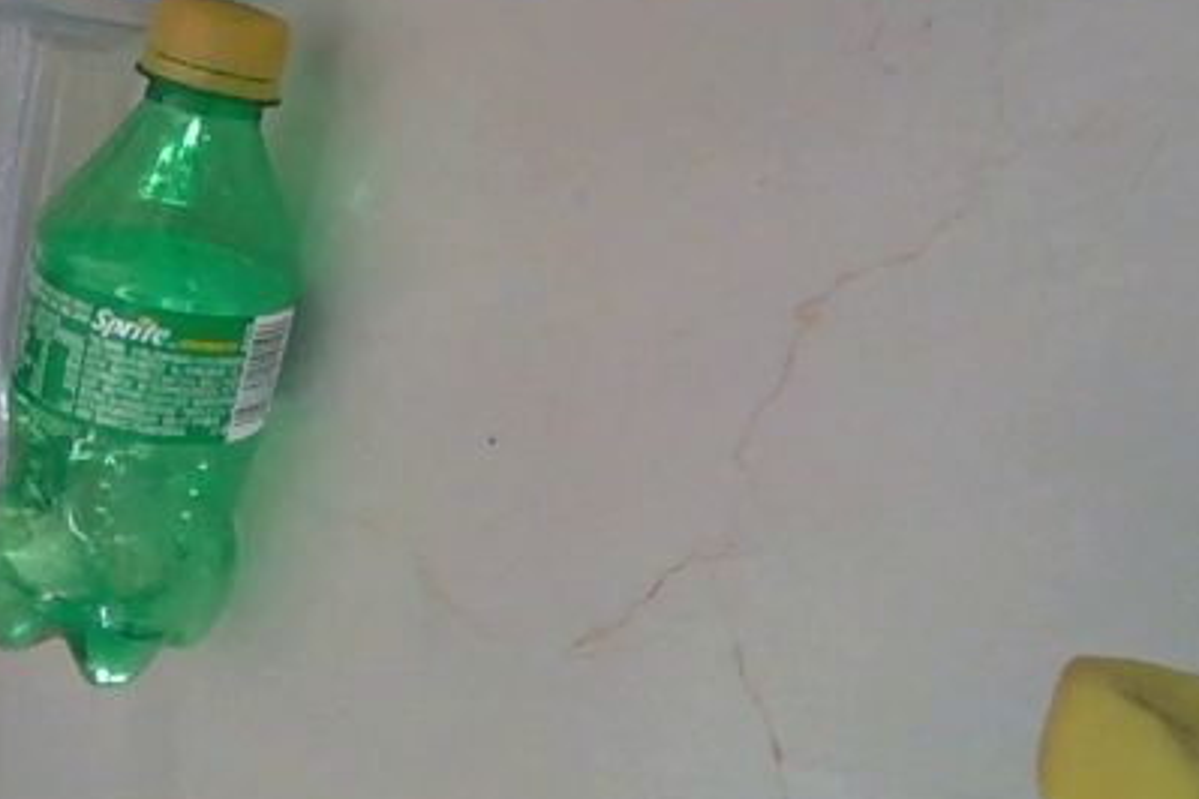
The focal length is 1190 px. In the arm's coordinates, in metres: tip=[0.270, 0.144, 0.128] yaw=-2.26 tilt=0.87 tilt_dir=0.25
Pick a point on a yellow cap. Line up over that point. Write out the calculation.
Yellow cap: pixel (214, 43)
Going straight down, the gripper lands at: (987, 518)
Error right in the picture ≈ -0.142 m
Error up in the picture ≈ 0.086 m
Picture right, in the arm's axes = (cos(yaw), sin(yaw)) = (cos(-2.26), sin(-2.26)) = (-0.636, -0.772)
Picture up, in the arm's axes = (-sin(yaw), cos(yaw)) = (0.772, -0.636)
Move = error right * picture right + error up * picture up = -0.142 * (-0.636, -0.772) + 0.086 * (0.772, -0.636) = (0.157, 0.055) m
New position = tip + move = (0.270, 0.144) + (0.157, 0.055) = (0.427, 0.199) m
Distance to move = sqrt(0.157^2 + 0.055^2) = 0.166 m
Lined up to begin with (within 0.02 m)? 0.166 >= 0.02, so no
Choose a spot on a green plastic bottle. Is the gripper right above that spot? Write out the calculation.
Green plastic bottle: pixel (160, 292)
Going straight down, the gripper lands at: (987, 518)
Error right in the picture ≈ -0.149 m
Error up in the picture ≈ 0.034 m
Picture right, in the arm's axes = (cos(yaw), sin(yaw)) = (cos(-2.26), sin(-2.26)) = (-0.636, -0.772)
Picture up, in the arm's axes = (-sin(yaw), cos(yaw)) = (0.772, -0.636)
Move = error right * picture right + error up * picture up = -0.149 * (-0.636, -0.772) + 0.034 * (0.772, -0.636) = (0.121, 0.093) m
New position = tip + move = (0.270, 0.144) + (0.121, 0.093) = (0.391, 0.237) m
Distance to move = sqrt(0.121^2 + 0.093^2) = 0.153 m
Lined up (within 0.02 m)? 0.153 >= 0.02, so no
